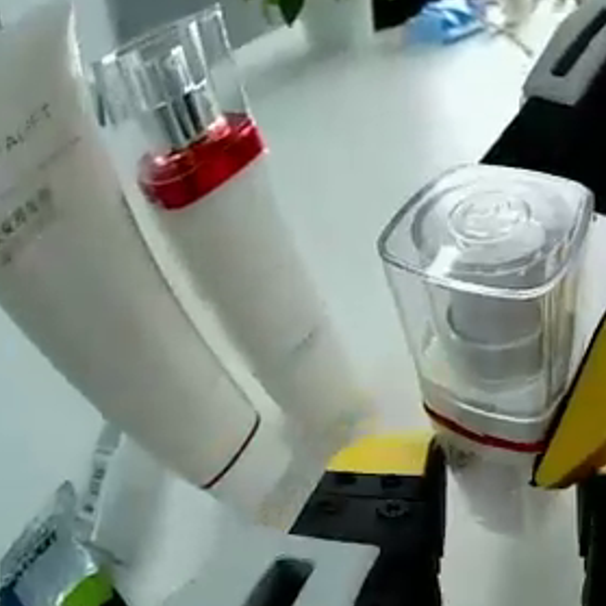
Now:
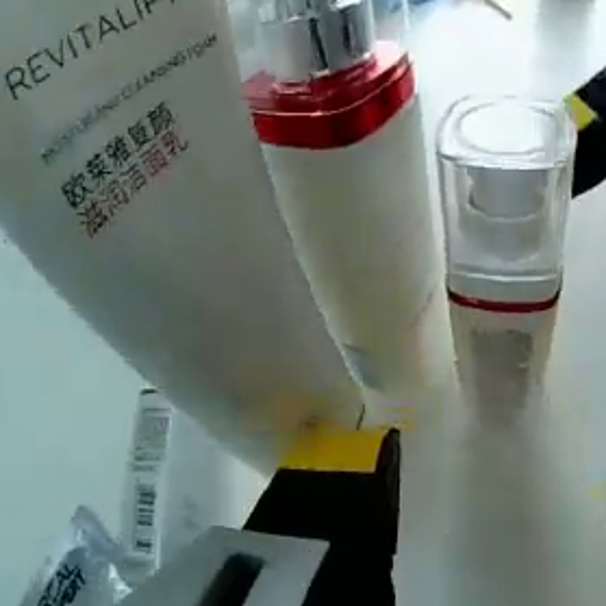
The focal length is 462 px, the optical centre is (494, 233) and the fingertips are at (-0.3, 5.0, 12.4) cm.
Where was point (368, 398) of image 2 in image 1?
[263, 412]
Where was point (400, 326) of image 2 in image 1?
[284, 347]
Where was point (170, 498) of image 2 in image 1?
[113, 476]
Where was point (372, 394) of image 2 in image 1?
[269, 408]
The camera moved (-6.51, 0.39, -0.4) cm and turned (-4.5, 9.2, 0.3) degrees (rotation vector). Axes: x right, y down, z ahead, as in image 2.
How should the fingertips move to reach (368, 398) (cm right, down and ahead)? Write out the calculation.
In image 1: (263, 412)
Lens distortion: too large to triangulate
Depth by eye ≈ 17.0 cm
Right of the camera ≈ -5.0 cm
Down from the camera ≈ 6.6 cm
Offset = (right, down, depth) - fingertips = (-5.0, 6.6, 17.0) - (-0.3, 5.0, 12.4) = (-4.7, 1.6, 4.6) cm
Between the fingers? no
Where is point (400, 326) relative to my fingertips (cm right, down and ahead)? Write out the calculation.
In image 1: (284, 347)
Lens distortion: too large to triangulate
Depth by eye ≈ 13.6 cm
Right of the camera = (x - centre x) * depth / focal length = (400 - 494) * 13.6 / 462 = -2.8 cm
Down from the camera = (y - centre y) * depth / focal length = (326 - 233) * 13.6 / 462 = 2.7 cm
Offset = (right, down, depth) - fingertips = (-2.8, 2.7, 13.6) - (-0.3, 5.0, 12.4) = (-2.5, -2.3, 1.2) cm
Between the fingers? no
